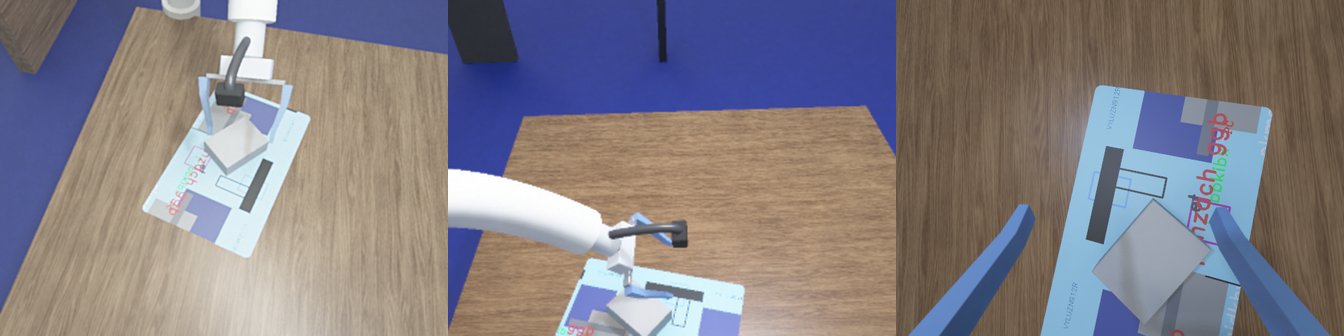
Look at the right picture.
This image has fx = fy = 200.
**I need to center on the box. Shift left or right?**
right

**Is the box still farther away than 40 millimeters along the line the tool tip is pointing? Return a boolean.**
false

